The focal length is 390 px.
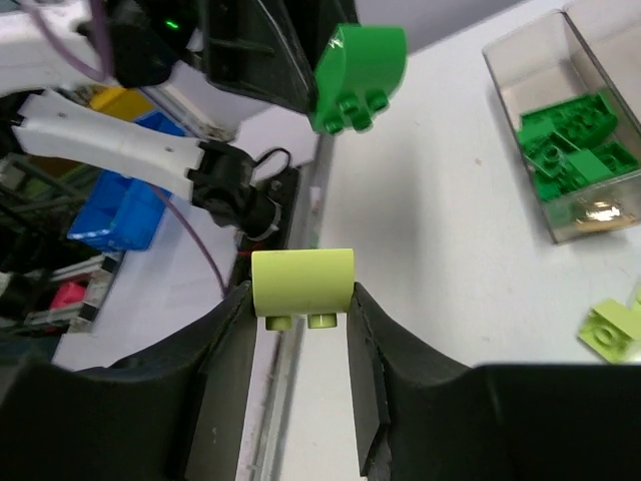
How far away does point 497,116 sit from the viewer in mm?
449

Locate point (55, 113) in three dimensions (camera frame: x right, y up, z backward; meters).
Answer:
(-0.299, 0.149, -0.437)

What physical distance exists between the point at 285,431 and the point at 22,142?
1.428ft

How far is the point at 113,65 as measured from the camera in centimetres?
32.3

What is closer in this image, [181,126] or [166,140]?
[166,140]

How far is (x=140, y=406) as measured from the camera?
5.0cm

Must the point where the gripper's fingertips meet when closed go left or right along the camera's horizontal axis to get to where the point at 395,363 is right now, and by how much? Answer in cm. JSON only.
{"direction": "right", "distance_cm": 2.0}

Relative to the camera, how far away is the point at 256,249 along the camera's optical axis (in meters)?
0.572

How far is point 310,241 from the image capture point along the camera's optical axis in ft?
1.763

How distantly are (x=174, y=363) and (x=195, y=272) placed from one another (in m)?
0.612

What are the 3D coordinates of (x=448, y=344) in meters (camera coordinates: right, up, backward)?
(0.116, -0.089, -0.355)

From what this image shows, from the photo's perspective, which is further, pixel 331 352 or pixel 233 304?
pixel 331 352

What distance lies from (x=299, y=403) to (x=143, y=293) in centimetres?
44.5

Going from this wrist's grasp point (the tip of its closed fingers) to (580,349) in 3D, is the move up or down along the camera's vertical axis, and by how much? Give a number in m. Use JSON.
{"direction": "down", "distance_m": 0.062}

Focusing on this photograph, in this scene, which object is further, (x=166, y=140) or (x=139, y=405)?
(x=166, y=140)

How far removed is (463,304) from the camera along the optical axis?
0.366 metres

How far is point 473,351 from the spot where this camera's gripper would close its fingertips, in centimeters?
24.7

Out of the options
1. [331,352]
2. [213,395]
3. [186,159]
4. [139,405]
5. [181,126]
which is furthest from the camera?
[181,126]

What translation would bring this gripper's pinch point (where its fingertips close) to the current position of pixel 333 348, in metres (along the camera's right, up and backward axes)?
(0.019, -0.094, -0.277)

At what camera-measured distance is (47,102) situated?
0.438m

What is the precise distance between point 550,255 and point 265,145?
0.523 m

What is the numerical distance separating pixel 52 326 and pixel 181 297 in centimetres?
45.3

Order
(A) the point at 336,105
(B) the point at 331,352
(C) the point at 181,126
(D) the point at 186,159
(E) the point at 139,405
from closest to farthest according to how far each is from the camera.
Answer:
1. (E) the point at 139,405
2. (A) the point at 336,105
3. (B) the point at 331,352
4. (D) the point at 186,159
5. (C) the point at 181,126

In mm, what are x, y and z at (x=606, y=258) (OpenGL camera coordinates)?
(231, -9, -314)

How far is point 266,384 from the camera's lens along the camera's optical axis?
1.483ft

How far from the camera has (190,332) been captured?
0.094 meters

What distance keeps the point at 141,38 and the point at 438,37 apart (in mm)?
481
